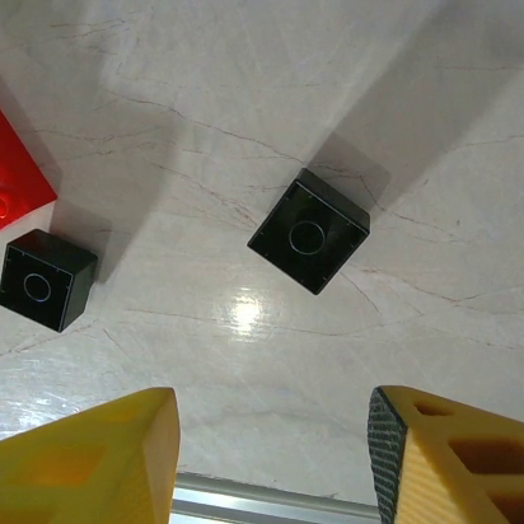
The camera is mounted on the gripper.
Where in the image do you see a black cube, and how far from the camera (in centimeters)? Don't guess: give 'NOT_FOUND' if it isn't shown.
[307, 232], 17.7 cm
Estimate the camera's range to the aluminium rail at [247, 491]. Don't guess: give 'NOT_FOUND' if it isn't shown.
25.3 cm.
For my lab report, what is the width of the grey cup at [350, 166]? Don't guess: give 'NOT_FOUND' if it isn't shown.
NOT_FOUND
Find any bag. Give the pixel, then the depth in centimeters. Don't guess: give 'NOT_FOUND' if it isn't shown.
NOT_FOUND
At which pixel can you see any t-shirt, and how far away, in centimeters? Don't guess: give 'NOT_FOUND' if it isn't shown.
NOT_FOUND
